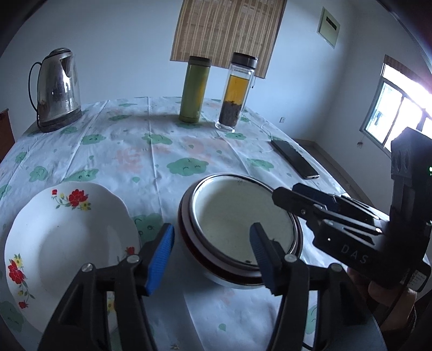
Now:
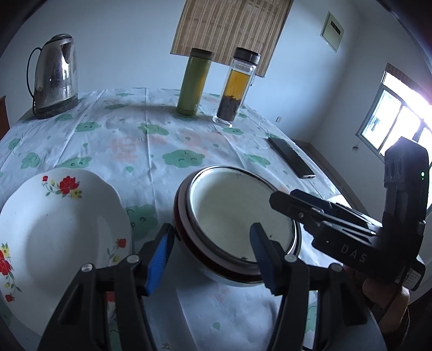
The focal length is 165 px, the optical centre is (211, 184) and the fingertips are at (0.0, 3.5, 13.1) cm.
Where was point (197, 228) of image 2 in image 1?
[200, 235]
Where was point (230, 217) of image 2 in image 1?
[233, 223]
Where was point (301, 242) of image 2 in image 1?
[302, 243]
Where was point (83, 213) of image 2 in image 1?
[93, 224]
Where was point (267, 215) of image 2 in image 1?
[269, 220]
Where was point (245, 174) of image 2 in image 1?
[246, 180]
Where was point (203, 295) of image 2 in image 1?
[209, 299]
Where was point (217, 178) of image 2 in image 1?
[219, 186]
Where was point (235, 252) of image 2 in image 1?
[238, 256]
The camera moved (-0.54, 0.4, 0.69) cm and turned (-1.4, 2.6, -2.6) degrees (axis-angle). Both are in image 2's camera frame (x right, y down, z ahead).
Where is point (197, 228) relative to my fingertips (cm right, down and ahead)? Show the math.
In image 1: (200, 235)
Lens distortion: small
Corrected for the turn = (200, 235) rotated by (1.4, -2.6, 2.6) degrees = (190, 230)
Parallax in x = 190 - 197 = -7 px, too small to triangulate
Depth ≈ 11.0 cm
Right of the camera = (x - centre x) · depth / focal length = (197 - 211) · 11.0 / 165 = -0.9 cm
Down from the camera = (y - centre y) · depth / focal length = (228 - 184) · 11.0 / 165 = 2.9 cm
From the fingertips = (right, down, depth) - fingertips = (-0.9, 2.9, 11.0) - (0.0, 3.5, 13.1) = (-0.9, -0.6, -2.1) cm
Between the fingers? yes
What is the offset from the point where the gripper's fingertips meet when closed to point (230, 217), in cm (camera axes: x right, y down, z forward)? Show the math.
In image 1: (233, 223)
Lens distortion: small
Corrected for the turn = (233, 223) rotated by (1.4, -2.6, 2.6) degrees = (224, 219)
Parallax in x = 224 - 230 = -6 px, too small to triangulate
Depth ≈ 16.4 cm
Right of the camera ≈ 2.0 cm
Down from the camera ≈ 3.4 cm
From the fingertips = (right, down, depth) - fingertips = (2.0, 3.4, 16.4) - (0.0, 3.5, 13.1) = (2.0, -0.1, 3.3) cm
Between the fingers? no
